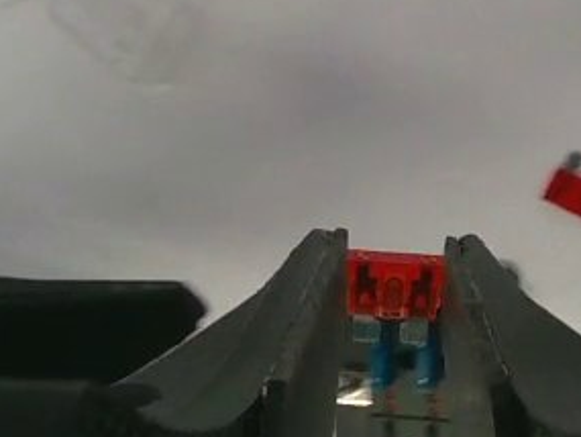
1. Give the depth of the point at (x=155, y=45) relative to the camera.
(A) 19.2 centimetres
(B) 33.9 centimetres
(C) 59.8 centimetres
B
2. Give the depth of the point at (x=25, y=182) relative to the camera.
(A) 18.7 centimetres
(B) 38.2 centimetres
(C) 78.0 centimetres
B
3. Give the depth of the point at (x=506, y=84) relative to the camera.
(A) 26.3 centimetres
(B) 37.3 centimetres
A
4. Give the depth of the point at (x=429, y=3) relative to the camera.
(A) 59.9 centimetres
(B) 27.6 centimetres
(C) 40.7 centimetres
B
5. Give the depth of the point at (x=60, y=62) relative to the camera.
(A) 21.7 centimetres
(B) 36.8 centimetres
B
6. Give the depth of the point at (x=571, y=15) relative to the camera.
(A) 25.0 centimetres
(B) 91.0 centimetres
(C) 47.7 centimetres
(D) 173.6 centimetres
A
